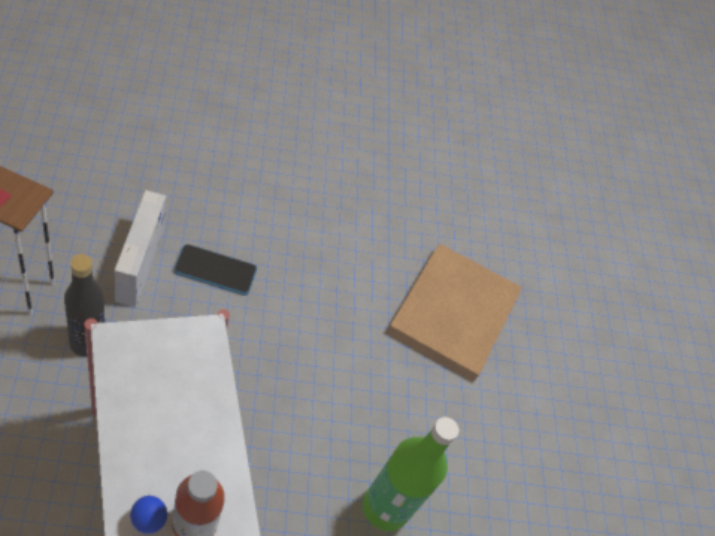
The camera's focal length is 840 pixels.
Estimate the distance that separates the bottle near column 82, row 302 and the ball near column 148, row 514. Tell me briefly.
roughly 0.42m

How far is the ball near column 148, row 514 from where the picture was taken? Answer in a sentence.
The ball near column 148, row 514 sits about 0.92m away.

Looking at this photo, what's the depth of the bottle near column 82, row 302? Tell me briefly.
Maybe 1.22m.

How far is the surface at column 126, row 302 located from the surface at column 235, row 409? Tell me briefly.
Around 0.44m.

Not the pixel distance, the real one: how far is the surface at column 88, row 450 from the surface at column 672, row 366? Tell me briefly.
Around 1.04m.

